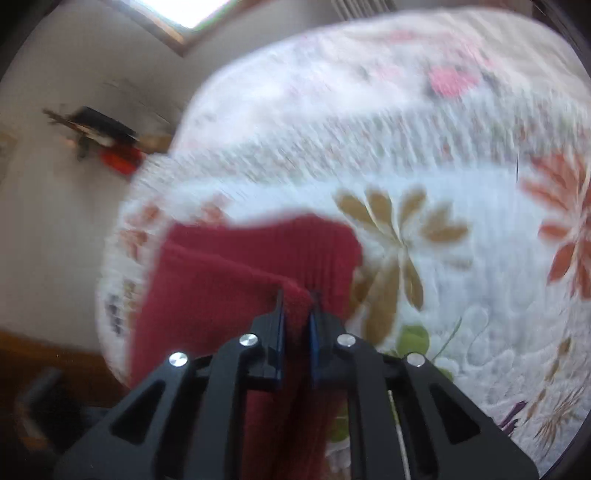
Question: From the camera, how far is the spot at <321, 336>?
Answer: Estimated at 0.084 meters.

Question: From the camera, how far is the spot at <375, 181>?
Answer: Estimated at 0.178 meters.

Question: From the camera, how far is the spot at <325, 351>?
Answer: Estimated at 0.076 meters.

